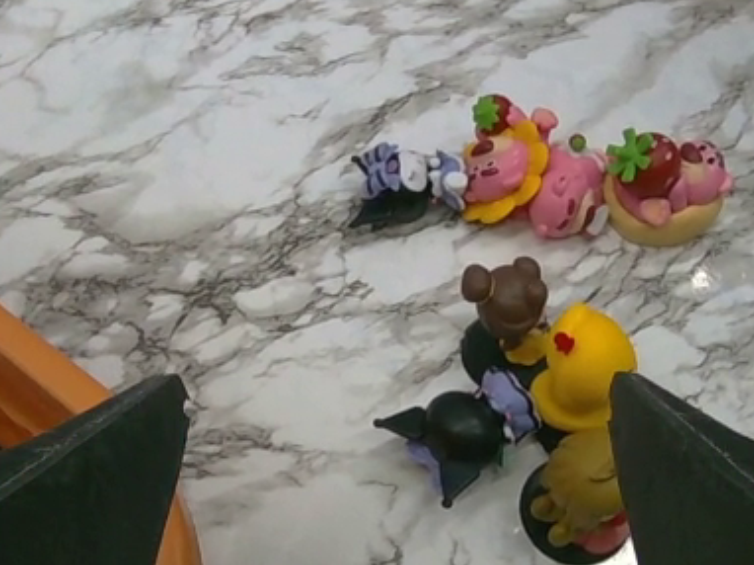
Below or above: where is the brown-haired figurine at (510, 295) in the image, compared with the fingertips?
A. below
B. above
B.
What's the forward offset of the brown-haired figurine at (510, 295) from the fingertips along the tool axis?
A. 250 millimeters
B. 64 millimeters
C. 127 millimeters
C.
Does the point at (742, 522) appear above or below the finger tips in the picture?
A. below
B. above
A.
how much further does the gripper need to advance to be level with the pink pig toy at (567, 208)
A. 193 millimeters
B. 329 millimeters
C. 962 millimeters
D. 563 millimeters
A.
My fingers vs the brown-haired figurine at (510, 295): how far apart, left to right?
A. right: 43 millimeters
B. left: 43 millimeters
A.
